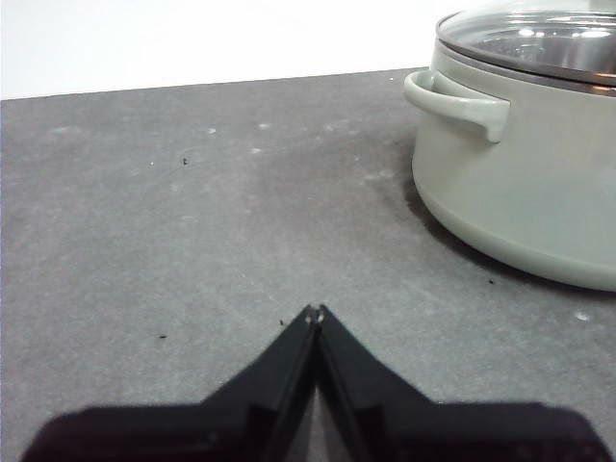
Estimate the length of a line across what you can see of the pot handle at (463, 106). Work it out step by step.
Real size ≈ 6.6 cm
Opposite edges: (404, 81), (505, 124)
Apparent size = √((505 − 404)² + (124 − 81)²) = 110 px
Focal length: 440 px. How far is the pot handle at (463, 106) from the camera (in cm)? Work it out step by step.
Depth = focal length × real size / apparent size = 440 × 6.6 / 110 = 26.4 cm
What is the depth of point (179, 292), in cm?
29.6
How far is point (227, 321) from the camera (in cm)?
27.3
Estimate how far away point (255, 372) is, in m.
0.090
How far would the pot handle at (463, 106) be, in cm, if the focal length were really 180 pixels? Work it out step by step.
Depth = focal length × real size / apparent size = 180 × 6.6 / 110 = 10.8 cm
